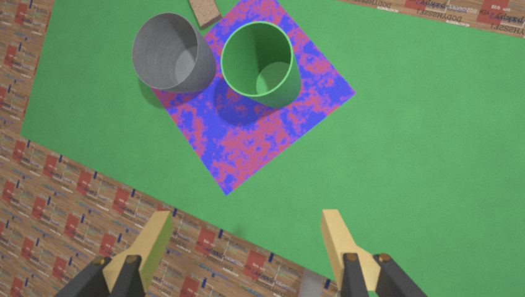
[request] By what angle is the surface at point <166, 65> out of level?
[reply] 75 degrees
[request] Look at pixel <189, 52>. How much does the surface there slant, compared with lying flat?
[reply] 1 degree
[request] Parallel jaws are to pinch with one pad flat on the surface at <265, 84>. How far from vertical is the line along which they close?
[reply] 0 degrees
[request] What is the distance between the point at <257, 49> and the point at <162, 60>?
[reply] 23.7 centimeters
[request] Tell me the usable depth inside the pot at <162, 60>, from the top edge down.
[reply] 11.7 centimeters
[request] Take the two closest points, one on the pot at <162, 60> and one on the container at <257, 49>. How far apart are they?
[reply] 7.2 centimeters
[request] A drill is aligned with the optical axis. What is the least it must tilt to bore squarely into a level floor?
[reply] 15 degrees
